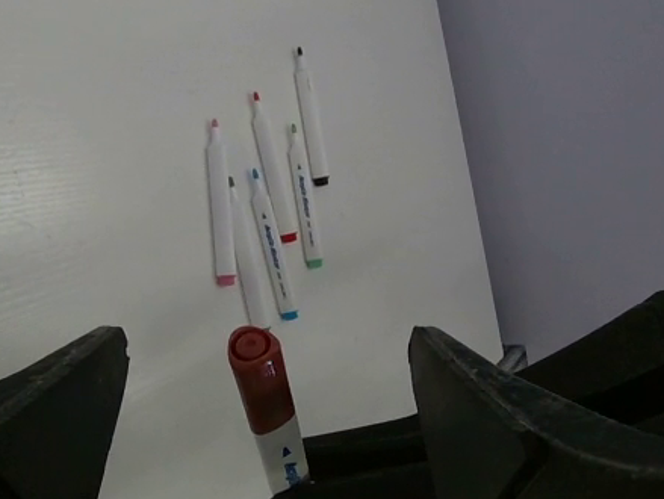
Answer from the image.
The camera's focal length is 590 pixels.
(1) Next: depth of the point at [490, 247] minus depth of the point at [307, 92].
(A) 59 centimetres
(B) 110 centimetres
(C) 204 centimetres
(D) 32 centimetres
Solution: (D)
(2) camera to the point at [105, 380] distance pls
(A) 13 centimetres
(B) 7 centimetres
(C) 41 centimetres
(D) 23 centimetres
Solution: (A)
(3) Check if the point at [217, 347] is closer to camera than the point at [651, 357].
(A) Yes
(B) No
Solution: (B)
